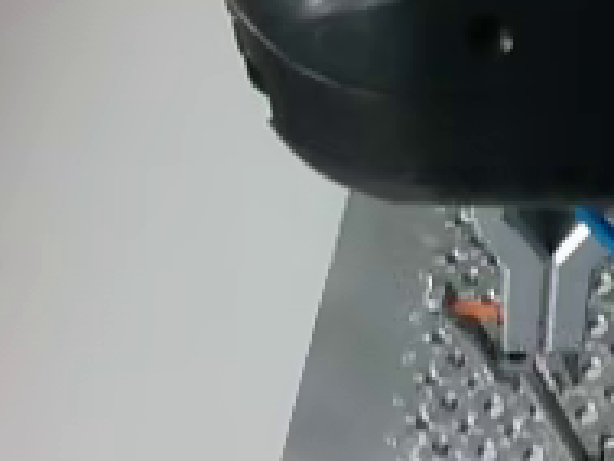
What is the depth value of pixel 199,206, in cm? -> 141.2
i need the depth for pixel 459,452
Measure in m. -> 0.406
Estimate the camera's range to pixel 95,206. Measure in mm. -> 1491
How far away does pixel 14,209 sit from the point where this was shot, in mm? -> 1566
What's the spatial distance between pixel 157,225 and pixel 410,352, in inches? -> 40.2
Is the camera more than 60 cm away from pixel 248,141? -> yes
